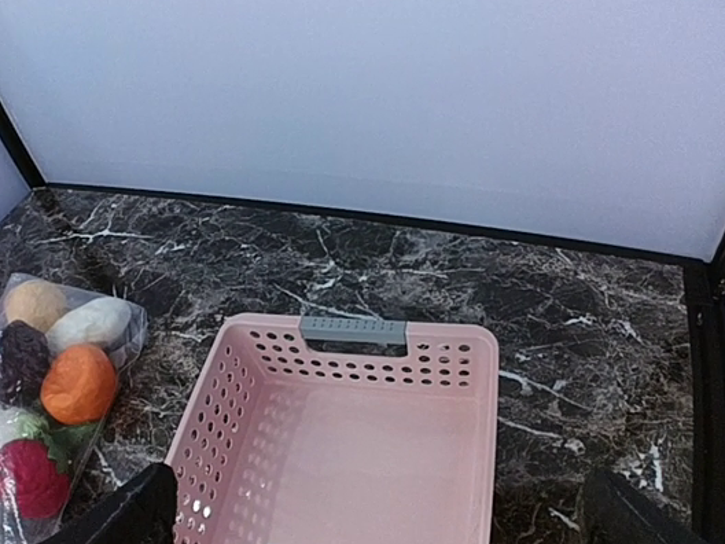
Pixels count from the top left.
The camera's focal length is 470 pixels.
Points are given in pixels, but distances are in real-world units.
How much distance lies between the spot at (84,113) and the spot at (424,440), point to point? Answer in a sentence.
Taking depth into account, the spot at (84,113) and the spot at (424,440) are 690 mm apart.
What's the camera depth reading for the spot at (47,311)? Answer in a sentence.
The scene depth at the spot at (47,311) is 432 mm.
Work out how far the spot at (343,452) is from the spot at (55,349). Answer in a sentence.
The spot at (343,452) and the spot at (55,349) are 306 mm apart.
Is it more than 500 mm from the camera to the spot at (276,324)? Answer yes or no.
No
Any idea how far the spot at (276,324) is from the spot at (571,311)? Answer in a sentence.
The vector from the spot at (276,324) to the spot at (571,311) has a length of 268 mm.
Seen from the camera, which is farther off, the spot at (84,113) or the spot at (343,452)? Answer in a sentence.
Between the spot at (84,113) and the spot at (343,452), the greater distance from the camera belongs to the spot at (84,113).
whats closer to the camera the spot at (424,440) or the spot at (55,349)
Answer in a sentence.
Between the spot at (55,349) and the spot at (424,440), the nearer to the camera turns out to be the spot at (424,440).
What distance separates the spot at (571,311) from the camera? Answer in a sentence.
The spot at (571,311) sits 411 mm from the camera.
